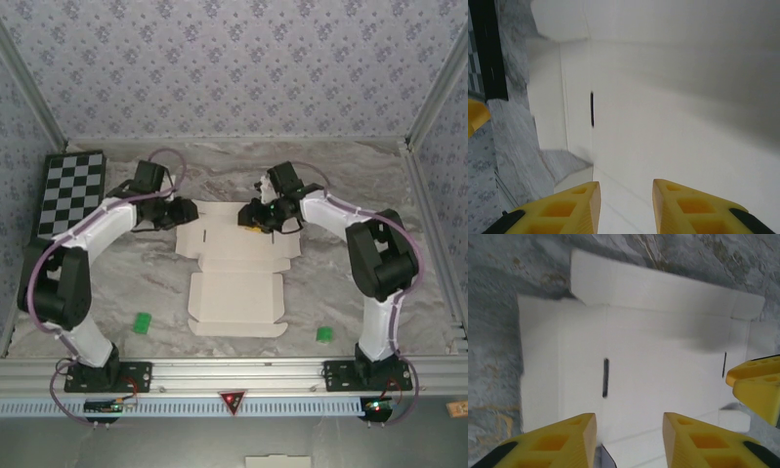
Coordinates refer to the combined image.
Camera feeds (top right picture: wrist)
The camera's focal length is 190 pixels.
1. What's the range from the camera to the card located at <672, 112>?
Approximately 14.6 cm.
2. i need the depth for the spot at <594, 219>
Roughly 8.1 cm from the viewpoint.
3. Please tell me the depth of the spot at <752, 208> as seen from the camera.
About 12.0 cm.
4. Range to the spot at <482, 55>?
Maybe 36.2 cm.
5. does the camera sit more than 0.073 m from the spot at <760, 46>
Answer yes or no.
yes
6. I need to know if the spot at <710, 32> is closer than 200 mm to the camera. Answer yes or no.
yes
